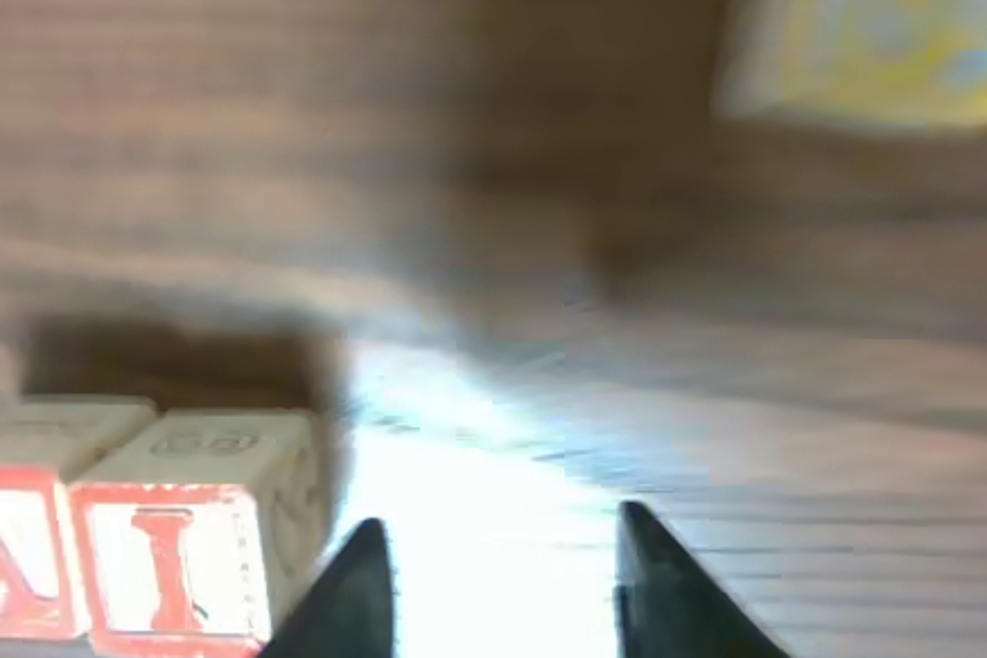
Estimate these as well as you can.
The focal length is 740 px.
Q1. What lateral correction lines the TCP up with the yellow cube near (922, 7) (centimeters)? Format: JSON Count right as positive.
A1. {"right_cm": 5.2}

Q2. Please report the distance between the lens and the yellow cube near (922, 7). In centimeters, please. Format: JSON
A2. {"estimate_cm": 8.7}

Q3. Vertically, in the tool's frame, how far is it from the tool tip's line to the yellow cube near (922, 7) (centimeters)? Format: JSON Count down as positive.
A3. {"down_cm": -6.8}

